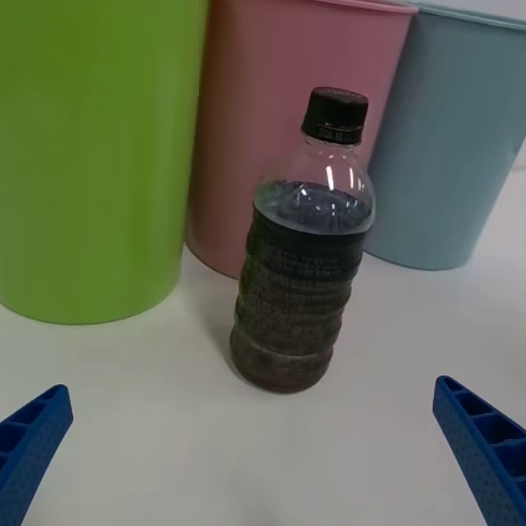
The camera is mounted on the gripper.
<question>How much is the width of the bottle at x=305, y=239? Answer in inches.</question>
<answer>roughly 2.5 in</answer>
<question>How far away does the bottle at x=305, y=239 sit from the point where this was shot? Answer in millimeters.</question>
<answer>It's about 254 mm away.</answer>
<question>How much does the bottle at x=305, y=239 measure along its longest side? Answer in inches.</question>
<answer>I make the bottle at x=305, y=239 about 7.2 in.</answer>
